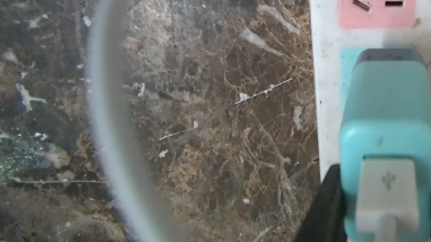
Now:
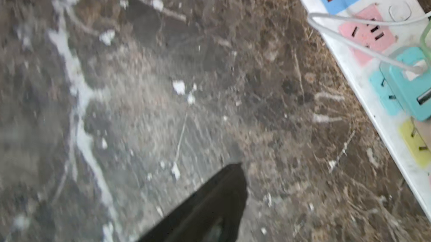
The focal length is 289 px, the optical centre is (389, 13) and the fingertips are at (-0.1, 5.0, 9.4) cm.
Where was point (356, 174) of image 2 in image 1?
[268, 123]
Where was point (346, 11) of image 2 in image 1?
out of view
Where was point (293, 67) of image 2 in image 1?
out of view
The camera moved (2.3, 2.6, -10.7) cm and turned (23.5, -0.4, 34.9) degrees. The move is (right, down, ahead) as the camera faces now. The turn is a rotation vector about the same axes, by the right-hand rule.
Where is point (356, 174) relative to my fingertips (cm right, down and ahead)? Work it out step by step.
Same point in image 1: (268, 123)
Lens distortion: small
Corrected for the turn = (268, 123) rotated by (-23.5, 0.4, -34.9) degrees = (386, 365)
Shift in y = 365 - 174 = 191 px
Pixels from centre = 365 - 13 = 352 px
Depth = (focal length * move down - pixels from centre * move ahead) / shift = (289 * 2.6 - 352 * (-10.7)) / 191 = (751.4 - (-3766.4)) / 191 = 4517.8 / 191 = 23.7 cm
Right of the camera ~ -2.7 cm
Down from the camera ~ 12.4 cm
Offset = (right, down, depth) - fingertips = (-2.7, 12.4, 23.7) - (-0.1, 5.0, 9.4) = (-2.6, 7.4, 14.3) cm
Between the fingers? no
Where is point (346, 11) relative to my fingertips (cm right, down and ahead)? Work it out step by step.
Same point in image 1: out of view, so can't triangulate
Estimated depth ~ 22.4 cm
Right of the camera = (x - centre x) * depth / focal length = (346 - 389) * 22.4 / 289 = -3.3 cm
Down from the camera = (y - centre y) * depth / focal length = (11 - 13) * 22.4 / 289 = -0.2 cm
Offset = (right, down, depth) - fingertips = (-3.3, -0.2, 22.4) - (-0.1, 5.0, 9.4) = (-3.2, -5.2, 13.0) cm
Between the fingers? no
